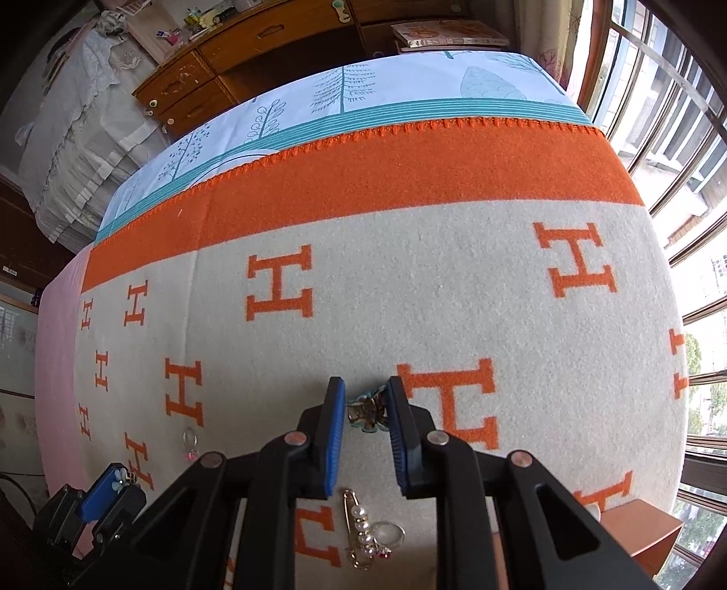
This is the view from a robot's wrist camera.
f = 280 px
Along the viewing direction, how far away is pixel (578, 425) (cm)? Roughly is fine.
10 cm
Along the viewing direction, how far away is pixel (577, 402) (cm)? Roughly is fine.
10 cm
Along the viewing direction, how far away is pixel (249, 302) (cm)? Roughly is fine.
16 cm
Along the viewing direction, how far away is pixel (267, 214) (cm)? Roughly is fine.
18 cm
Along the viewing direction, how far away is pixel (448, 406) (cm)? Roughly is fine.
12 cm
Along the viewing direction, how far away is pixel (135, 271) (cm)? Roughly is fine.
21 cm
